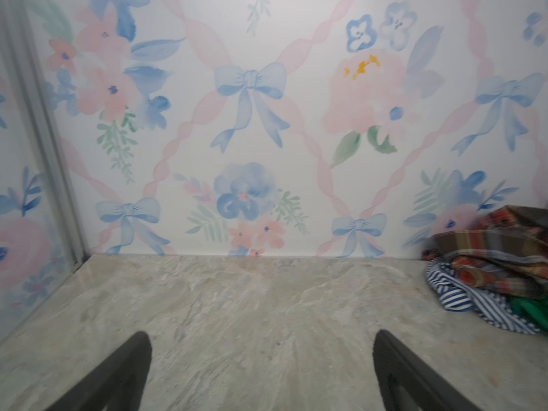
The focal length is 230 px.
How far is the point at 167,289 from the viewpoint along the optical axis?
1.444ft

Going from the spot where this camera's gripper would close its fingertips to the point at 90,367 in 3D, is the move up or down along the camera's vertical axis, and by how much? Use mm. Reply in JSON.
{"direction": "down", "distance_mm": 156}

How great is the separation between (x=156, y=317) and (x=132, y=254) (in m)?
0.239

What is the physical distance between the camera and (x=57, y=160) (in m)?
0.446

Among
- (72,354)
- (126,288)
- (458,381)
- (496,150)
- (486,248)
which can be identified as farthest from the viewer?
(496,150)

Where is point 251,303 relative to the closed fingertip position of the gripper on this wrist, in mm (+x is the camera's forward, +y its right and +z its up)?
(338, -38, -122)

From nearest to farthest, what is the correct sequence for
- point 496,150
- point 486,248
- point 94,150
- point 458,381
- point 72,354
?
point 72,354 → point 458,381 → point 94,150 → point 486,248 → point 496,150

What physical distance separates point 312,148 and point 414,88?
0.785 ft

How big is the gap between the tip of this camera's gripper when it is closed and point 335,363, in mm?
318

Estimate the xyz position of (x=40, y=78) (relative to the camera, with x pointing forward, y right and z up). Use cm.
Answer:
(40.8, -43.2, 22.0)

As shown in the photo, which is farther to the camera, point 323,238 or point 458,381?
point 323,238

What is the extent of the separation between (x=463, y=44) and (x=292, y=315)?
1.979 ft

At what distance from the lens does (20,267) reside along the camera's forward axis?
1.319ft

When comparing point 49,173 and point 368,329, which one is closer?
point 368,329

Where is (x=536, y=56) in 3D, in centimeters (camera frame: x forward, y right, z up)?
(50.8, 54.1, 28.8)

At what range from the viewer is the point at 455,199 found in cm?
61.0

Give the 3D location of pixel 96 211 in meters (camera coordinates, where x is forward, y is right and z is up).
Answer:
(0.511, -0.409, -0.013)

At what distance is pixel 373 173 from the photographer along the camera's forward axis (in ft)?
1.843

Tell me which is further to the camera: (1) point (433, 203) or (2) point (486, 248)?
(1) point (433, 203)

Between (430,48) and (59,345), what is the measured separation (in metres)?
0.816

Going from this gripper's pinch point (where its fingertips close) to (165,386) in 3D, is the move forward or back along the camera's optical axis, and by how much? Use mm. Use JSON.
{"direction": "forward", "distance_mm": 199}

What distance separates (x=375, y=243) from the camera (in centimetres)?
62.9

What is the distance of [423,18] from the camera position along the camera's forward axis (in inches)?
18.23

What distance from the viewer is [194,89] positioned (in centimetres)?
45.5

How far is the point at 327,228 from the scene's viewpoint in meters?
0.597

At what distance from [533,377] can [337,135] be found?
48.4 cm

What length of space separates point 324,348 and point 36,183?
0.606 metres
